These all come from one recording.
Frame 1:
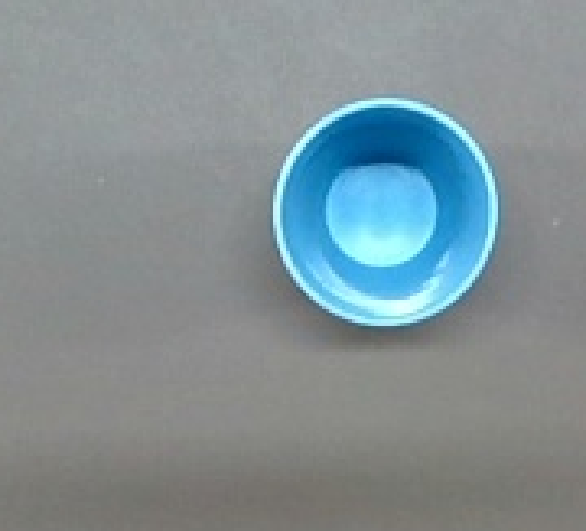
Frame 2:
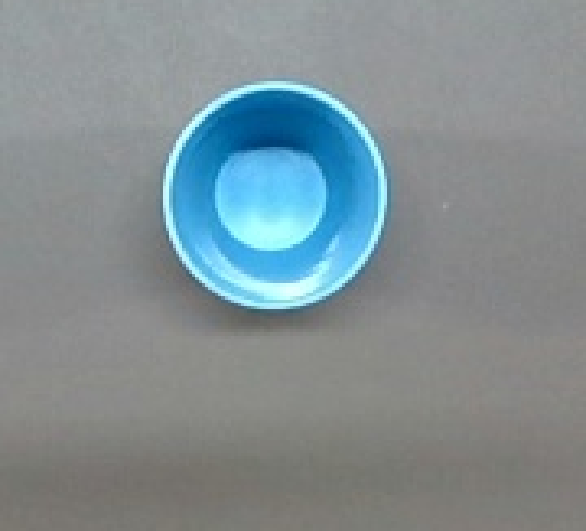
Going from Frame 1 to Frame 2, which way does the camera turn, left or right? right
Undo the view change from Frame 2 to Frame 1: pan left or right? right
